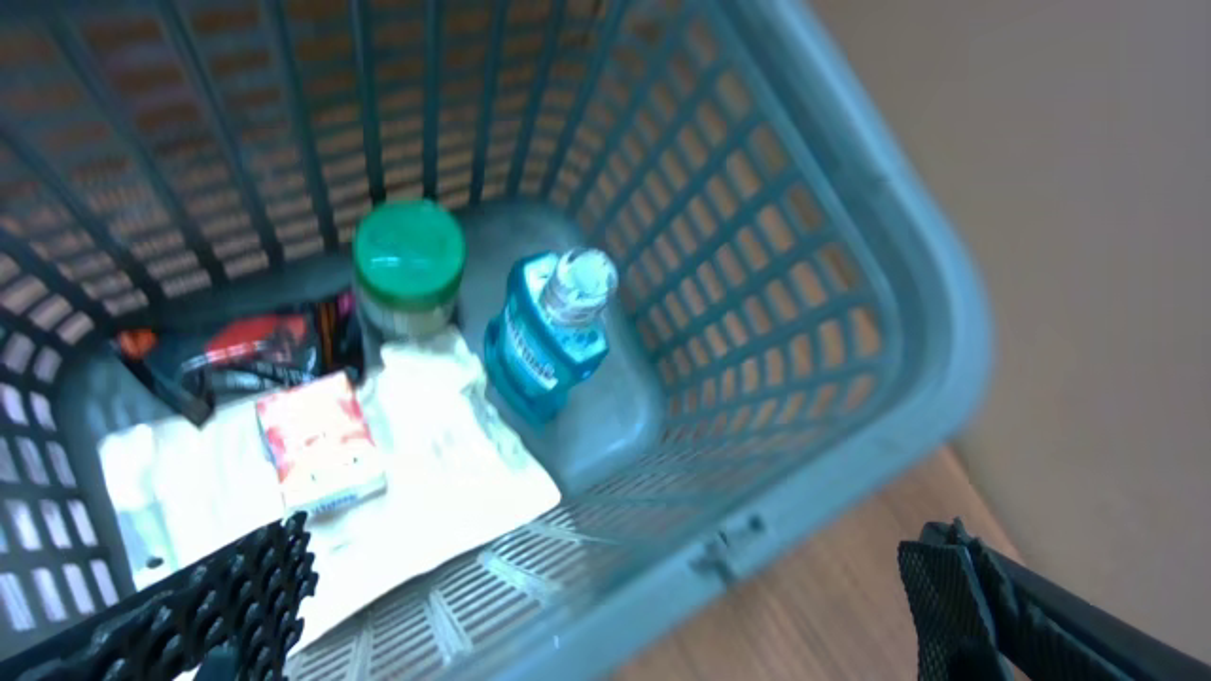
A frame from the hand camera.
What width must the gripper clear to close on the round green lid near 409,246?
Just about 0.063 m.
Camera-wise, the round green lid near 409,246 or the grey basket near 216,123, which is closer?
The grey basket.
